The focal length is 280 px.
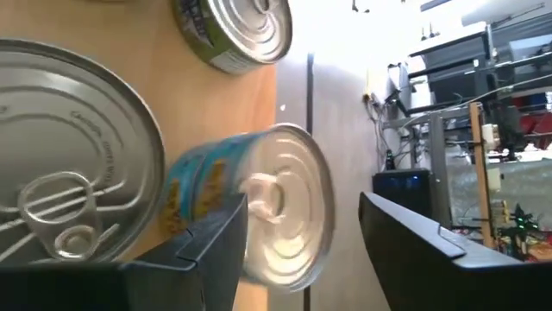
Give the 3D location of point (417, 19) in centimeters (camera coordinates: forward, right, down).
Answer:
(360.3, 175.5, -177.0)

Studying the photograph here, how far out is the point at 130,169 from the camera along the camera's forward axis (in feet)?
0.381

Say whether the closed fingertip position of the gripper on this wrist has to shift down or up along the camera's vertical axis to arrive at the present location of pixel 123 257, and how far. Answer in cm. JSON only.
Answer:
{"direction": "down", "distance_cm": 3.1}

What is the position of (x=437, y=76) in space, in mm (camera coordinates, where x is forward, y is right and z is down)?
(3227, 1799, -924)

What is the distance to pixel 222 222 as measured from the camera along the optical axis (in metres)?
0.077

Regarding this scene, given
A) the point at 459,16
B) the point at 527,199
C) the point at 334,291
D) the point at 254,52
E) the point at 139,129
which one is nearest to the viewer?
the point at 139,129

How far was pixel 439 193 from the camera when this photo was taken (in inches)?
97.73

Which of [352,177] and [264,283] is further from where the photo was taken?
[352,177]

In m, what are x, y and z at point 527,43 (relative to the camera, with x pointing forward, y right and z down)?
(2.860, 2.516, -1.157)

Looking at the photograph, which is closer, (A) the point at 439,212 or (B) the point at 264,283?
(B) the point at 264,283

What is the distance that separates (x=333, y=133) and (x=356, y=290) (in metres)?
1.239

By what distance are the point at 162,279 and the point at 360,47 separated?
3.074 meters

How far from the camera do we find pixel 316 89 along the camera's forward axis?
6.769ft

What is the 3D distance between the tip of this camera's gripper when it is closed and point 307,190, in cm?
4.6

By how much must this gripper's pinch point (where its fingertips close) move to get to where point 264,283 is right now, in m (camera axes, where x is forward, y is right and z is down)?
(0.016, -0.018, 0.038)

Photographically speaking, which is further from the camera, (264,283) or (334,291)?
(334,291)

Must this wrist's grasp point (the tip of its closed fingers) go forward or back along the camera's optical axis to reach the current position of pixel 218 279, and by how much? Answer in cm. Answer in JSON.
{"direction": "back", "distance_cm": 3.9}

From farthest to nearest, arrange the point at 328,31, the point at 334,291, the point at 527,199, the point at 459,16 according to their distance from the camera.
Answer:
the point at 459,16, the point at 527,199, the point at 328,31, the point at 334,291

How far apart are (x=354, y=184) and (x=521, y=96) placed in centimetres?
207.2

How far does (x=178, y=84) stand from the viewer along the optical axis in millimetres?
175

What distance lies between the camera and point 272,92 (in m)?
0.241

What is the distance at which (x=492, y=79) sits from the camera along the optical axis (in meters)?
2.885

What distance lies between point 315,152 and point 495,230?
3.223 meters

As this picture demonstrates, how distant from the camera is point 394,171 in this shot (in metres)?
2.608

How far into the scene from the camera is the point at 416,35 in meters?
3.591

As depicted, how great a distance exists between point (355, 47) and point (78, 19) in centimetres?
285.4

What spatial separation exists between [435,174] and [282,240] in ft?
9.216
